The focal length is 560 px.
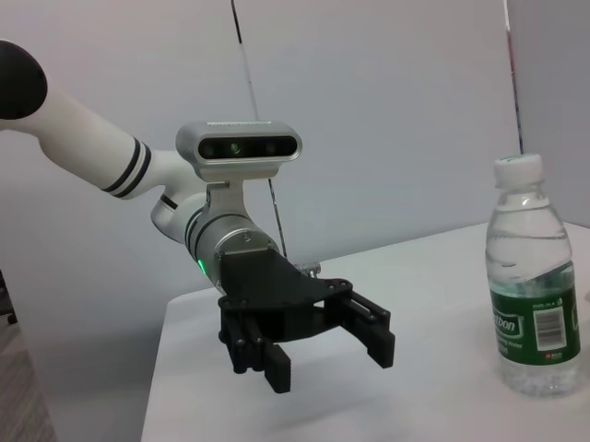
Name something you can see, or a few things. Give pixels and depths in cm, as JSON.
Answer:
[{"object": "bottle", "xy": [532, 295], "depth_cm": 40.0}]

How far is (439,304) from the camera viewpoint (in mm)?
629

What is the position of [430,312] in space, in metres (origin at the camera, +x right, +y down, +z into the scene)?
(0.142, 0.099, 0.614)

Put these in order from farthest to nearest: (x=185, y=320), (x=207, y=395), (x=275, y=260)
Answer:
(x=185, y=320)
(x=207, y=395)
(x=275, y=260)

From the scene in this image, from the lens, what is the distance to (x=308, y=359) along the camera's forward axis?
1.827 feet

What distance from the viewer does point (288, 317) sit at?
38.7 cm

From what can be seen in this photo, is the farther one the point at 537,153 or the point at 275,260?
the point at 537,153

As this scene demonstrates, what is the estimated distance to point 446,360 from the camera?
505mm

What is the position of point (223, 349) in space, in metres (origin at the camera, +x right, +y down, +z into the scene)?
(-0.086, 0.141, 0.621)

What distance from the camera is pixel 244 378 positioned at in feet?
1.780

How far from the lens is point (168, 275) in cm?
84.7

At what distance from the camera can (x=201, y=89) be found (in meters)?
0.823

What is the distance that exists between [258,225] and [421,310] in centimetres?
34.5

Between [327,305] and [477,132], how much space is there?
0.580m

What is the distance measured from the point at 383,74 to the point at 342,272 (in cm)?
30.7

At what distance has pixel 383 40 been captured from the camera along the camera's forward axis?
32.93 inches

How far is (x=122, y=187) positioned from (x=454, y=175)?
546mm

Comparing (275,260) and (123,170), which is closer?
(275,260)
